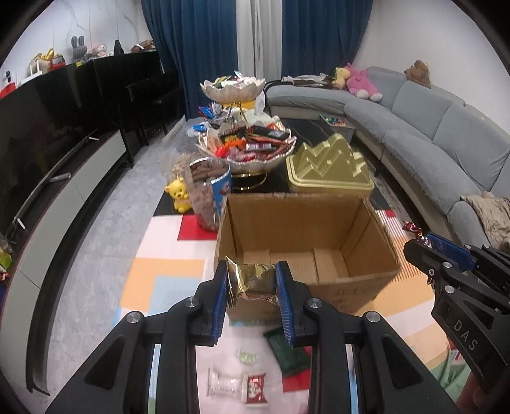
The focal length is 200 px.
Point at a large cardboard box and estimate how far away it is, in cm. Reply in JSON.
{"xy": [337, 247], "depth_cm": 38.5}
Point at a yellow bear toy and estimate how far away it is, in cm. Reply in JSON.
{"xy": [176, 189], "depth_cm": 45.8}
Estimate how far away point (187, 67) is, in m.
1.858
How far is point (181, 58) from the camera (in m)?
1.775
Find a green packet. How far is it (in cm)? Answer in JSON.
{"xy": [293, 360], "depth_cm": 24.8}
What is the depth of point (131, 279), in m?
0.361
